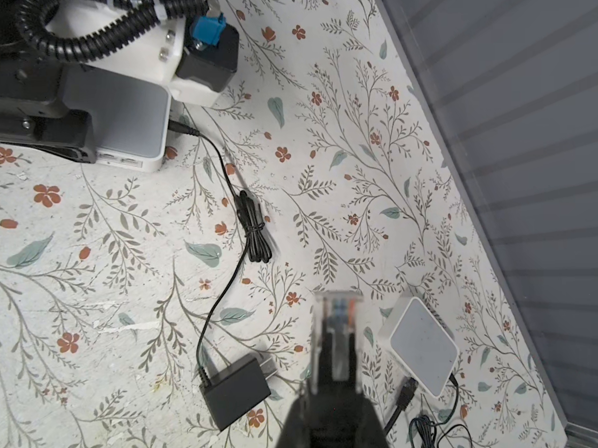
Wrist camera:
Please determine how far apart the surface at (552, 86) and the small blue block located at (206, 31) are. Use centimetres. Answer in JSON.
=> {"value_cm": 38.8}
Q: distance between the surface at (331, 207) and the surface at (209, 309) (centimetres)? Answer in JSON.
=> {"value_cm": 16.2}
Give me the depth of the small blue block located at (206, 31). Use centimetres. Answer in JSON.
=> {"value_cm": 20.8}
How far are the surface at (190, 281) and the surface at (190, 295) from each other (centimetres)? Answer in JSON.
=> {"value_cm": 1.1}
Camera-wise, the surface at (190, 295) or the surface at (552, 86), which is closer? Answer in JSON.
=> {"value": "surface at (190, 295)"}
